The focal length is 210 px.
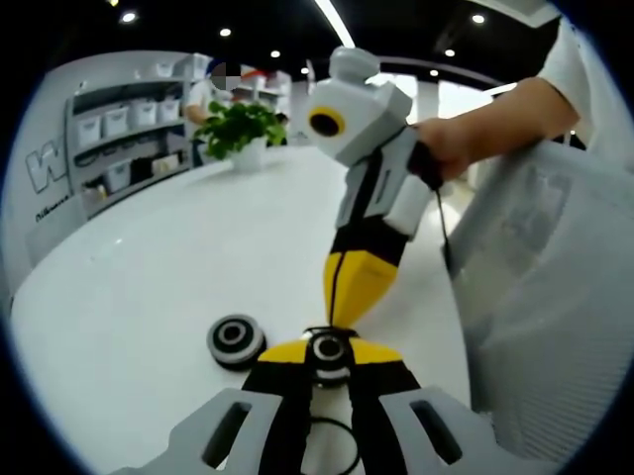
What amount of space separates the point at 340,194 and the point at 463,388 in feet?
1.351

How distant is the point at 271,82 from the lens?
10.375 ft

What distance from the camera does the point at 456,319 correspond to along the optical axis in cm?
15.2

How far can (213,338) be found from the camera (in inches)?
4.80

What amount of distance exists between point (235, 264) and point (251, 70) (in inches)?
170.89

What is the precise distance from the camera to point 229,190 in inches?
20.39

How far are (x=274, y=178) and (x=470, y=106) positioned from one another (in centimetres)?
538.9

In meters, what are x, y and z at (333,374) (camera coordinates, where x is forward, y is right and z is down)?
(0.109, 0.006, 0.078)

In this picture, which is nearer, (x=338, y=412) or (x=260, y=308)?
(x=338, y=412)

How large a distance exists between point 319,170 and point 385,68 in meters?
5.037

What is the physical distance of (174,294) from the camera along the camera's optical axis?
18.1cm

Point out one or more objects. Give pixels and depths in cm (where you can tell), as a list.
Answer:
- thin black rubber ring (325, 332)
- potted plant (237, 126): 61.6 cm
- small metal wheel (327, 356): 11.5 cm

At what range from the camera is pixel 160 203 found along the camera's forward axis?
485mm

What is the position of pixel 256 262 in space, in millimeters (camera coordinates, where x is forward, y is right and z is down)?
(234, -78, 22)

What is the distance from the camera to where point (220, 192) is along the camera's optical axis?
51.2 centimetres

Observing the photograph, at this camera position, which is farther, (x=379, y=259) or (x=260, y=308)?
(x=260, y=308)

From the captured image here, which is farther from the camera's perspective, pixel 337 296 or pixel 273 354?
pixel 337 296

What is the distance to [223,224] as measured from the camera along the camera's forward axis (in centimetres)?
33.1
